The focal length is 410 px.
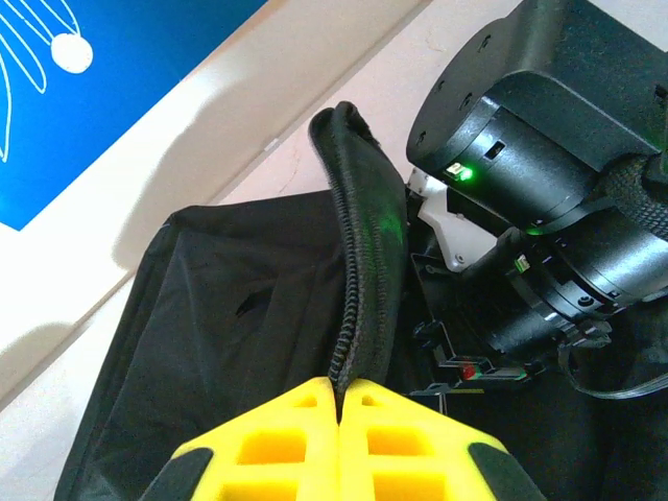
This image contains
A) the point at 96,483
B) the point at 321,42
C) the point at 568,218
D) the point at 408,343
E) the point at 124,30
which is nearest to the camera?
the point at 568,218

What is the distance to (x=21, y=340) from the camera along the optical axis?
20.85 inches

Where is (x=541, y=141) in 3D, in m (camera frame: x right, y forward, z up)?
(0.064, 0.126, 0.034)

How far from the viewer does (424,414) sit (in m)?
0.07

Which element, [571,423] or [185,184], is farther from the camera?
[185,184]

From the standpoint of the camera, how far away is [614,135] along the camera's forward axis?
0.12 m

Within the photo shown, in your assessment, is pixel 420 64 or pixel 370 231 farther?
pixel 420 64

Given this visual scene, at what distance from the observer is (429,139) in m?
0.15

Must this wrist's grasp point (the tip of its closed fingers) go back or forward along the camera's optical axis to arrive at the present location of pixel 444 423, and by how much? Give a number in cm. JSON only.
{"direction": "back", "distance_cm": 2.2}

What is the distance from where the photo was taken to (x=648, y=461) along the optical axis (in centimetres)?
20.6

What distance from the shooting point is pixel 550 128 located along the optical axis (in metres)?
0.12

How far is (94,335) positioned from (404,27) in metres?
0.59

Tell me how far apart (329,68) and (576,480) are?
536mm

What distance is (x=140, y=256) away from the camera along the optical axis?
564mm

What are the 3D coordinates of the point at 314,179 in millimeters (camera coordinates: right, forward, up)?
(-24, 488, 84)

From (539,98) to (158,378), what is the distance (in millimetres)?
323

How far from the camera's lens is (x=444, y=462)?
6.0 cm

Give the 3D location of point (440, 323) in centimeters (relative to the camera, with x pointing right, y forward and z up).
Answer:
(5.0, 19.3, -3.4)

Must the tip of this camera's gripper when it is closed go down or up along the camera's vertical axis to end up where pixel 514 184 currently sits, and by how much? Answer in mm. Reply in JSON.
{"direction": "up", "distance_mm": 57}

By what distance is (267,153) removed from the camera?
22.52 inches

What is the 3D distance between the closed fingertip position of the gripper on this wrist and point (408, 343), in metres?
0.12

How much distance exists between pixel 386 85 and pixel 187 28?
0.24 m

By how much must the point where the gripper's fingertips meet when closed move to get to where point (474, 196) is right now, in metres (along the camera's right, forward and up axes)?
(0.049, 0.055, 0.054)

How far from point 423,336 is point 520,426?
0.11 m

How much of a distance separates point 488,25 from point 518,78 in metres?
0.04

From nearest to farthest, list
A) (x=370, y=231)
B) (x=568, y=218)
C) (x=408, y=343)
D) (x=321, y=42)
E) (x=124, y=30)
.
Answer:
1. (x=370, y=231)
2. (x=568, y=218)
3. (x=408, y=343)
4. (x=124, y=30)
5. (x=321, y=42)

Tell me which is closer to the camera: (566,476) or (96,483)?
(566,476)
